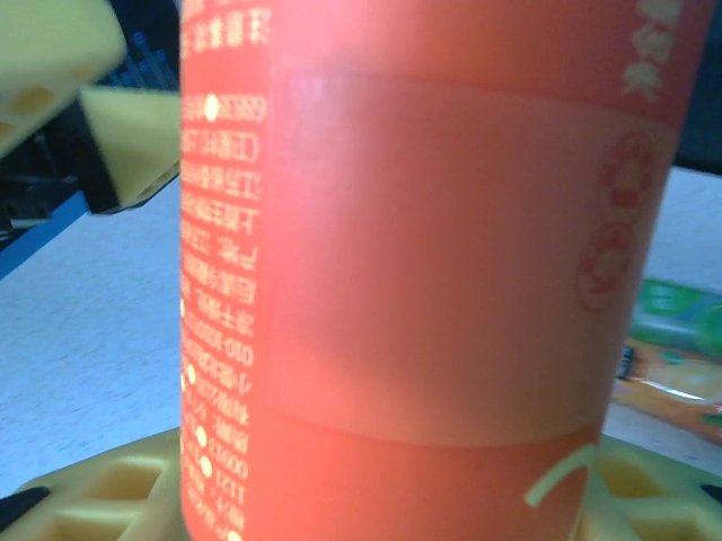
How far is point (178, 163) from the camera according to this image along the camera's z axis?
0.703 feet

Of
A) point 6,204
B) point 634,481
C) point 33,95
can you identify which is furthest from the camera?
point 6,204

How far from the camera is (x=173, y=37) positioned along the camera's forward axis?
2.517 feet

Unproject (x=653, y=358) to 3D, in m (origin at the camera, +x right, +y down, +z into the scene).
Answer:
(0.223, 0.064, 0.335)

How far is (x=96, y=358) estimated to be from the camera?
0.493 m

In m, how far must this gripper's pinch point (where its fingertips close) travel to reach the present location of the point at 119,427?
0.438

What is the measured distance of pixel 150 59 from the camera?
74.8 cm

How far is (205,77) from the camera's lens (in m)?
0.048

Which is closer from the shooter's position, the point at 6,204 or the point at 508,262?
the point at 508,262

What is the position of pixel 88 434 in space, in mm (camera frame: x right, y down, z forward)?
(-274, 159, 436)

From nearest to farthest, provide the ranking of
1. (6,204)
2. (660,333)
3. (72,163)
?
(6,204) → (72,163) → (660,333)

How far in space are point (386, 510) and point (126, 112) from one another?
0.727 ft

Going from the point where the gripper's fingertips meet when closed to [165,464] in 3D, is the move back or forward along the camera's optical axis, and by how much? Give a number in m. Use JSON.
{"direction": "back", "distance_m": 0.024}

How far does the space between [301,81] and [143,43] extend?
0.859 metres

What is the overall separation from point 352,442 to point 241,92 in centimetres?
3.7

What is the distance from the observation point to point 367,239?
41mm

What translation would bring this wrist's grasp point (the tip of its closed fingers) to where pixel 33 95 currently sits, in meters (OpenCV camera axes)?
(-0.079, -0.077, 0.011)

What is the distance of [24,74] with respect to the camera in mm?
97

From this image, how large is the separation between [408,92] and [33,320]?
0.658 metres

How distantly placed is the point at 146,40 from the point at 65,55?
2.534ft

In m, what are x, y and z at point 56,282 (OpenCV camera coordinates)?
(-0.406, 0.010, 0.581)

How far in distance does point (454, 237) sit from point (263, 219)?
0.019m

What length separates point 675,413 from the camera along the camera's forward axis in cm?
32.5

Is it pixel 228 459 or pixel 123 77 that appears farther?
pixel 123 77

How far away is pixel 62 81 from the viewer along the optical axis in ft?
0.349

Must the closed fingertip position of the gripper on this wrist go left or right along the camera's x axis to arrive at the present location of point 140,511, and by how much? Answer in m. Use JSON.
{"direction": "left", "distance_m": 0.031}

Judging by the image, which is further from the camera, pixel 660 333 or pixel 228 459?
pixel 660 333
